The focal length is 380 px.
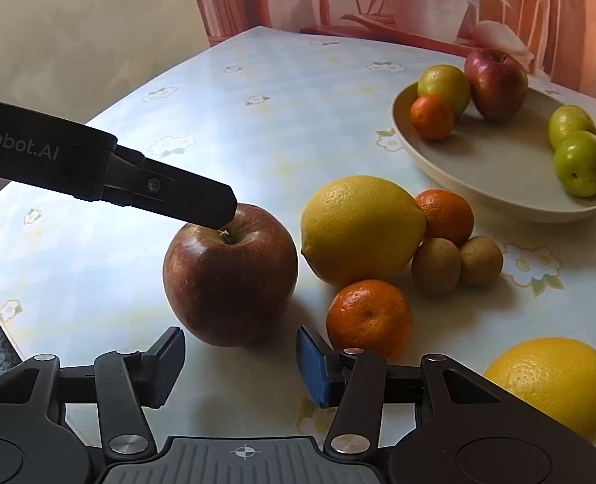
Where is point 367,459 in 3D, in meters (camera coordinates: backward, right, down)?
(-0.056, 0.013, 0.037)

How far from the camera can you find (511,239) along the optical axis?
0.209 meters

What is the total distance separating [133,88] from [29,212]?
2.648ft

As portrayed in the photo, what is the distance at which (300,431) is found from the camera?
0.149m

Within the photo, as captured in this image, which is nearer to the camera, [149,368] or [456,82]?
[149,368]

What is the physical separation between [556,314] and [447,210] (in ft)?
0.288

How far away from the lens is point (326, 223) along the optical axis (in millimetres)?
170

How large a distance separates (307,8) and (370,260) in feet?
2.080

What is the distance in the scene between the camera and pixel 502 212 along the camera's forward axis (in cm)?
20.3

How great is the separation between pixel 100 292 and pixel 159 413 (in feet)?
0.320

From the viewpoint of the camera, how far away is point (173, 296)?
0.138 metres

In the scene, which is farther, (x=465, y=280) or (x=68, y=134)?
(x=465, y=280)

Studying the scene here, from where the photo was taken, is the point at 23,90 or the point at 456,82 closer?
the point at 456,82

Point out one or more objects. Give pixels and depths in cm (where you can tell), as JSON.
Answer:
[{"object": "large red-brown apple", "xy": [230, 277], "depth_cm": 13.2}, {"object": "yellow orange", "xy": [552, 385]}, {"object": "beige plate", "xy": [484, 190]}, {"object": "big lemon", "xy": [361, 229], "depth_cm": 16.4}]

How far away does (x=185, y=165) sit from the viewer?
0.300 meters

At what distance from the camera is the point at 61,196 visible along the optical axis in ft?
0.982

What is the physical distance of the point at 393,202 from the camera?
0.556 ft

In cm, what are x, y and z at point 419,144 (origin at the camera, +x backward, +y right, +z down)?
(-27.3, 9.5, -7.4)
